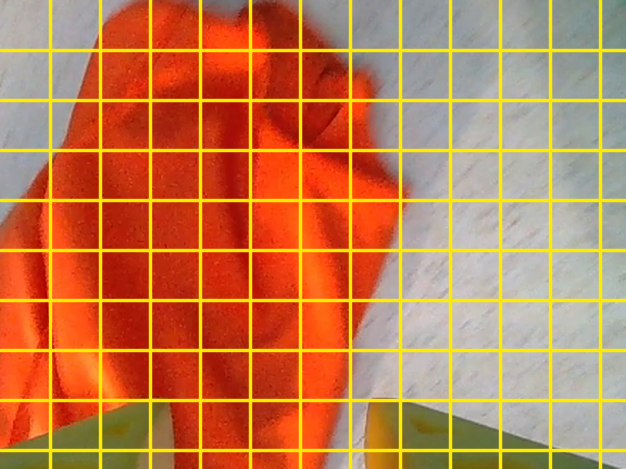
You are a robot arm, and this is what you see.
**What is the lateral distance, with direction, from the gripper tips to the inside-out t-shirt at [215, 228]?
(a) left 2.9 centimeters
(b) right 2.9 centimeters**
(a) left 2.9 centimeters

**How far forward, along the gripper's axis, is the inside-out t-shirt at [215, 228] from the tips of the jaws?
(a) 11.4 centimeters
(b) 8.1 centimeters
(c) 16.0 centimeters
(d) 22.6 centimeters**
(d) 22.6 centimeters

